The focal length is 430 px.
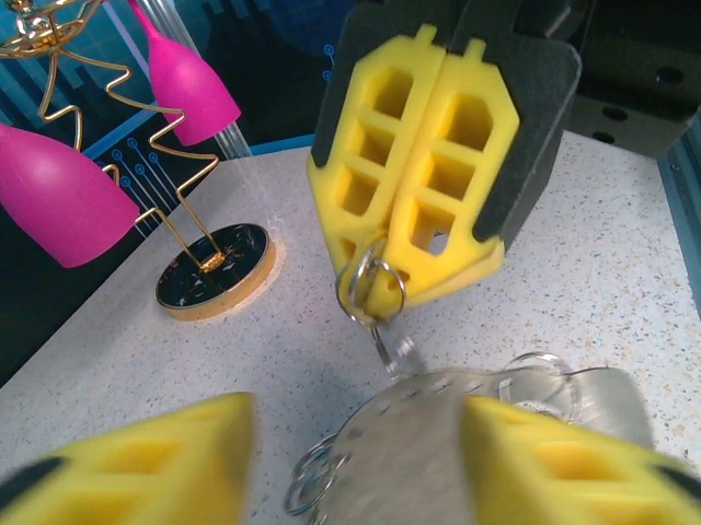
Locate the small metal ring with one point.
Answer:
[348, 308]

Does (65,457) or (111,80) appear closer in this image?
(65,457)

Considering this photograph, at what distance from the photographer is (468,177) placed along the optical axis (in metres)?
0.093

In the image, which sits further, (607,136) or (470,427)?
(607,136)

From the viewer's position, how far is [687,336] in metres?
0.281

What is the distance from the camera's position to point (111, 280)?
24.86 inches

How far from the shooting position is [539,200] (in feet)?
1.420

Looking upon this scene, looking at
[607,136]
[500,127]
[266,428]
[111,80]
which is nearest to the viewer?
[500,127]

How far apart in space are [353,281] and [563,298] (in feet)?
0.952

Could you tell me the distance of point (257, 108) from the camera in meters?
0.823

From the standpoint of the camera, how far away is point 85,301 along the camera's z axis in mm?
614

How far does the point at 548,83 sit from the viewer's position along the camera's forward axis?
0.080 m

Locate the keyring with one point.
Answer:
(438, 427)

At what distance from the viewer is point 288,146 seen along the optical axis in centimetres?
81.9

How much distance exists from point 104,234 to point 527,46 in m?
0.368

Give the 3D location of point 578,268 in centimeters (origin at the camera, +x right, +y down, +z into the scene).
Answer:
(19.0, 0.5, 35.3)

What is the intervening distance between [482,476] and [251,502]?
10.80 inches

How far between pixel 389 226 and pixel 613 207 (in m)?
0.374

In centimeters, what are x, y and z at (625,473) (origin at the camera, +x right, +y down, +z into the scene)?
(4.0, 3.1, 6.2)
